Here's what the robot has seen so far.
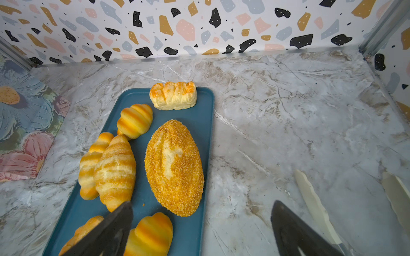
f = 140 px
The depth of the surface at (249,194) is 10 inches.
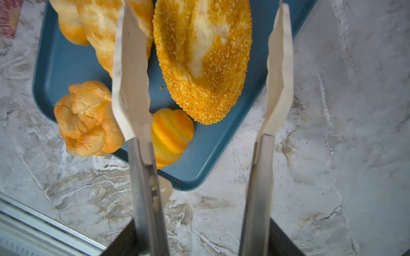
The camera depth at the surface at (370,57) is 7 inches.
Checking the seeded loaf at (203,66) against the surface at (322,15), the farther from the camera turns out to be the surface at (322,15).
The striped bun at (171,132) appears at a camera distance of 7 inches.
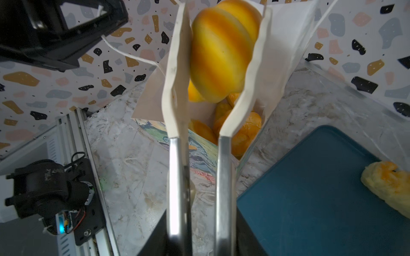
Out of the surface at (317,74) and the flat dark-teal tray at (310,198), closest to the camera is the flat dark-teal tray at (310,198).
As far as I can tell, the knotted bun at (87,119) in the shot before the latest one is 7 inches from the camera.
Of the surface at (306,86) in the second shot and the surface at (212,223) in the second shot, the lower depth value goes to the surface at (306,86) in the second shot.
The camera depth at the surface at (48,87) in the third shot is 18 inches.
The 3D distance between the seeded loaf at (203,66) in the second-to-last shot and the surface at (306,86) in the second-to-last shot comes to 6 inches.
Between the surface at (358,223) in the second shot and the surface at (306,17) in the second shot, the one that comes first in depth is the surface at (306,17) in the second shot.
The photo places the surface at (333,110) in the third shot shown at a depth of 15 inches.
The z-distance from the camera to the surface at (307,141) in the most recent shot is 14 inches.
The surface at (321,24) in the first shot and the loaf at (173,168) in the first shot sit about 19 inches from each other.
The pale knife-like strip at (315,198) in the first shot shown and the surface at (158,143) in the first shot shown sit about 10 inches from each other.
